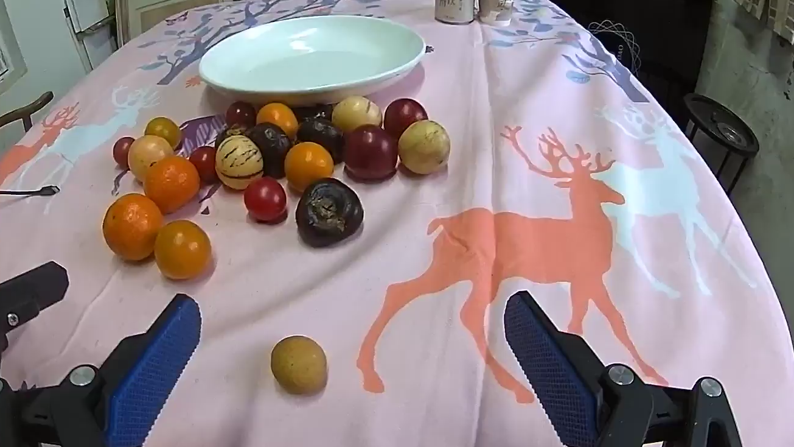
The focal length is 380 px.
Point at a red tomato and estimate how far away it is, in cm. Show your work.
Pixel: (265, 199)
Endpoints: (264, 177), (264, 221)
Size in the image = 221 - 177 = 44 px
Physical size: about 3.0 cm
Distance = focal length * physical size / size in the image = 380 * 3.0 / 44 = 25.9 cm
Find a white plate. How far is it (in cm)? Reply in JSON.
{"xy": [302, 59], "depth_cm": 44.6}
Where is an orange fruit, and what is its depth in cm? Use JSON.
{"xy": [133, 221], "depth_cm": 21.8}
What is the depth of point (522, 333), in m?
0.10
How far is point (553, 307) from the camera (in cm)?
18.9
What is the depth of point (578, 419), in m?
0.06
